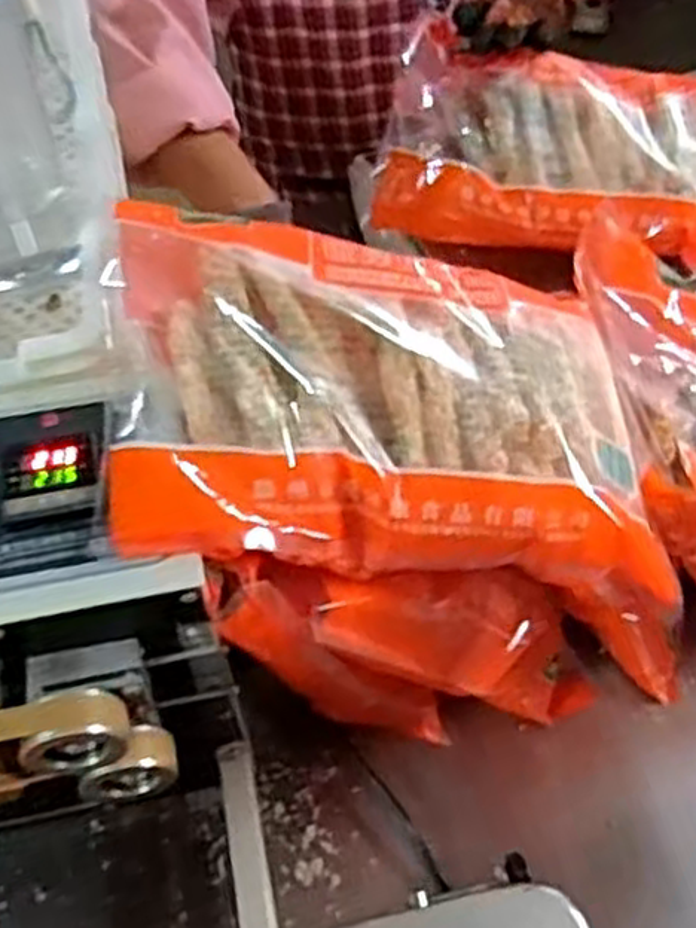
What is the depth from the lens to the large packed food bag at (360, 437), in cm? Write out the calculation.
Edge pixels: (106, 504), (675, 571)
Physical size across the view ≈ 30.8 cm
Apparent size = sqrt((675 - 106)^2 + (571 - 504)^2) = 573 px
Focal length ≈ 1010 px
Depth = focal length * physical size / apparent size = 1010 * 30.8 / 573 = 54.3 cm
